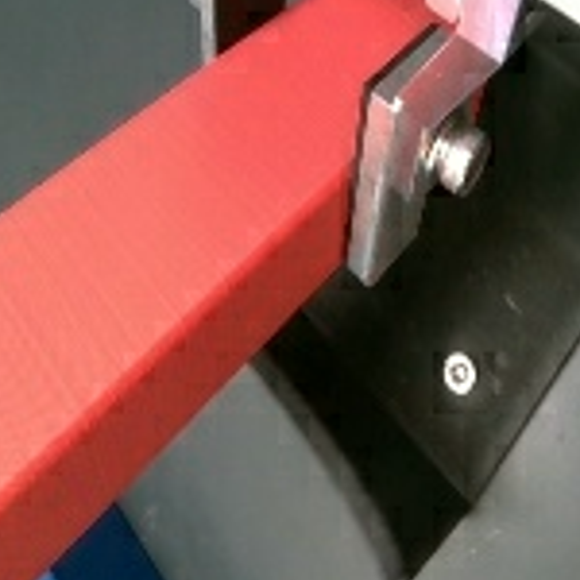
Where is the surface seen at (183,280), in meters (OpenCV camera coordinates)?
(-0.020, -0.001, 0.115)

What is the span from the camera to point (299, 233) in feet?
0.423

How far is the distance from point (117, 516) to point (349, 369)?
13.0 centimetres

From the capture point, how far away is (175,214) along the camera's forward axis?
0.123 m

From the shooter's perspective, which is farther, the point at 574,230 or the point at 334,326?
the point at 334,326

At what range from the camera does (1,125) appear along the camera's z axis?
33.5 centimetres

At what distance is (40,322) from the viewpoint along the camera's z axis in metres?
0.108

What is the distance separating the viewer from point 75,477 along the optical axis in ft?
0.339

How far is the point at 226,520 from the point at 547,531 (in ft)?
0.411

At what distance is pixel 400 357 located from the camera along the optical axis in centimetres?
21.4

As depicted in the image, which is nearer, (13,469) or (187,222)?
(13,469)

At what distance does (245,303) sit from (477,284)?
0.352 ft

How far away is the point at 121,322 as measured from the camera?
109 millimetres

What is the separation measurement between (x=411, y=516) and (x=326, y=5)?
0.349 feet

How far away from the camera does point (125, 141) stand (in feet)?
0.436

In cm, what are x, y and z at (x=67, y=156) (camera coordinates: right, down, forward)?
(-11.5, -5.2, 30.8)

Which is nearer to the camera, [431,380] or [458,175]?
[458,175]

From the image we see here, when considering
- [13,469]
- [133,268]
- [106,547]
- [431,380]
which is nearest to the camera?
[13,469]

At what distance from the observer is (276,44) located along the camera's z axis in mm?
152

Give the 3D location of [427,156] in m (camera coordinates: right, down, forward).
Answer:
(0.028, -0.020, 0.124)

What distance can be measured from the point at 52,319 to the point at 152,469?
177 millimetres

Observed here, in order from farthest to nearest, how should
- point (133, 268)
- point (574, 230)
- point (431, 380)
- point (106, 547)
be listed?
point (106, 547) > point (431, 380) > point (574, 230) > point (133, 268)

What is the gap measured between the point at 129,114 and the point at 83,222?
0.592ft
